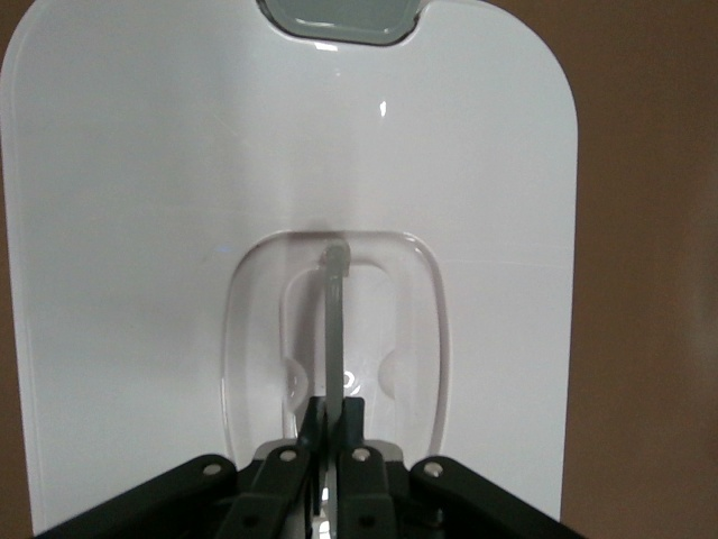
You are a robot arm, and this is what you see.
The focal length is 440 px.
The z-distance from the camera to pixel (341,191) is 218 mm.
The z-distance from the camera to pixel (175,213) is 201 mm.
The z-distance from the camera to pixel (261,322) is 215 mm.
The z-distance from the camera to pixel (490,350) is 242 mm.
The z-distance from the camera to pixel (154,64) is 191 mm.
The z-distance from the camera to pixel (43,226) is 187 mm.
